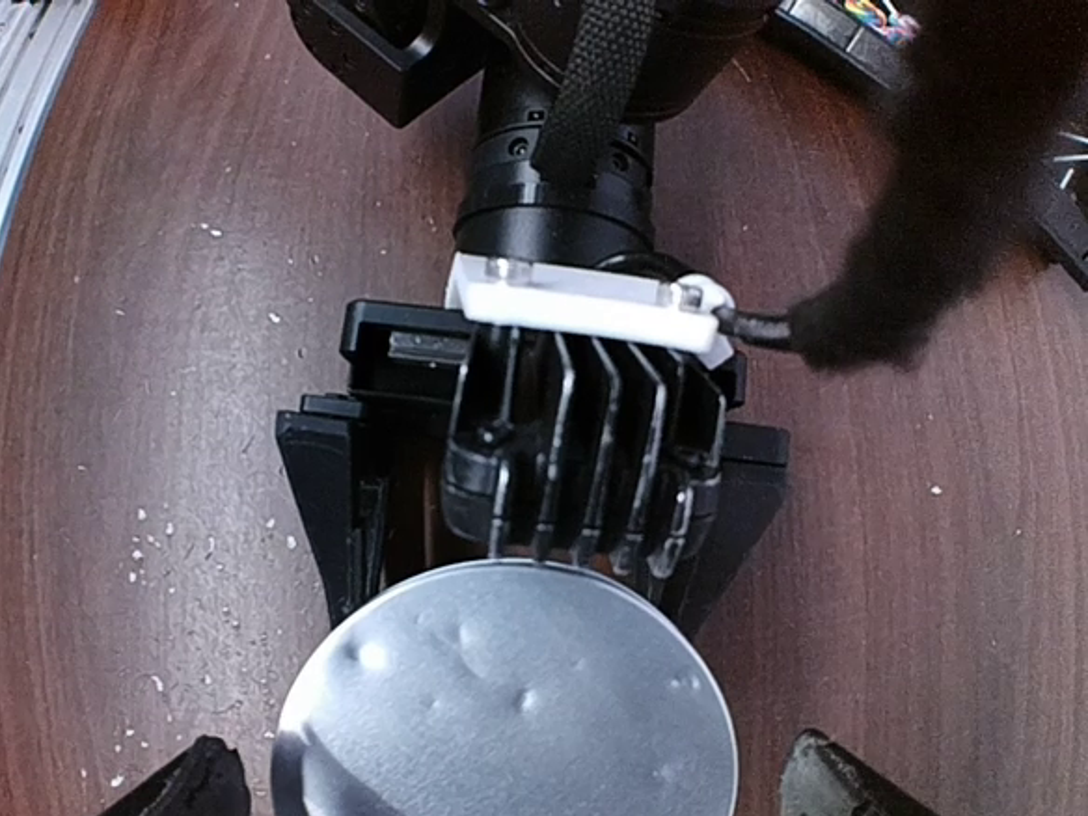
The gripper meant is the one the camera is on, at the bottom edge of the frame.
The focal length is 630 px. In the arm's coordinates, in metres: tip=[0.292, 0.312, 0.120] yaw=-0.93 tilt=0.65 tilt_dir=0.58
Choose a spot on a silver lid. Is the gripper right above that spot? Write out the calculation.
Silver lid: at (505, 727)
Where the gripper would land: (509, 770)
Error right in the picture: about 0.000 m
Error up in the picture: about 0.008 m
Picture right, in the arm's axes = (cos(yaw), sin(yaw)) = (cos(-0.93), sin(-0.93)) = (0.598, -0.802)
Picture up, in the arm's axes = (-sin(yaw), cos(yaw)) = (0.802, 0.598)
Move = error right * picture right + error up * picture up = 0.000 * (0.598, -0.802) + 0.008 * (0.802, 0.598) = (0.006, 0.005) m
Target = tip + move = (0.292, 0.312) + (0.006, 0.005) = (0.298, 0.317) m
Length of the move = sqrt(0.006^2 + 0.005^2) = 0.008 m
Lined up (within 0.02 m)? 0.008 < 0.02, so yes
